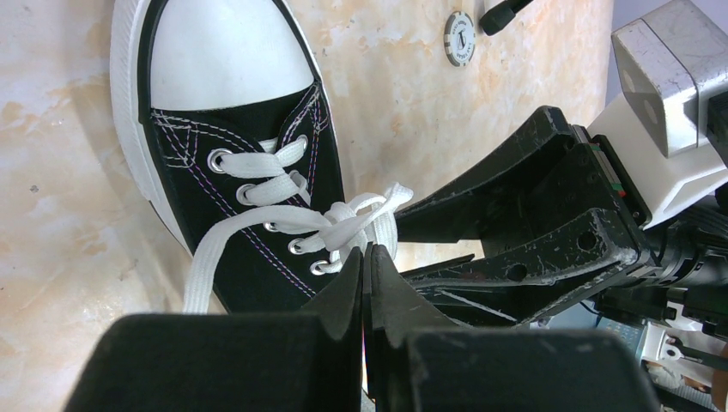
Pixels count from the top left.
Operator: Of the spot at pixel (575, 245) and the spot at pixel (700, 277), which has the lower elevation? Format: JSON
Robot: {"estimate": "spot at pixel (575, 245)"}
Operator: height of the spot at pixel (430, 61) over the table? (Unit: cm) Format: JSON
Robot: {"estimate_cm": 0.0}
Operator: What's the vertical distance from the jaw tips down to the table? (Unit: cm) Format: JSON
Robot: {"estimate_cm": 7.5}
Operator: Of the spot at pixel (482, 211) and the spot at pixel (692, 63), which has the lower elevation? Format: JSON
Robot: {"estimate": "spot at pixel (482, 211)"}
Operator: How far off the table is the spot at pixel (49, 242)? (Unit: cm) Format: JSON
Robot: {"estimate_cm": 0.0}
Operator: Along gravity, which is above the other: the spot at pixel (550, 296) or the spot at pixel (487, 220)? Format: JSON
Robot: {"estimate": "spot at pixel (550, 296)"}
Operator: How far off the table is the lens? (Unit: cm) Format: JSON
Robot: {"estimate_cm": 17.3}
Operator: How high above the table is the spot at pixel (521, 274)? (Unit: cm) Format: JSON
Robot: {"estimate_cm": 11.5}
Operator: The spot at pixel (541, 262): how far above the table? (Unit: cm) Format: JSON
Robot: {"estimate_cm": 12.3}
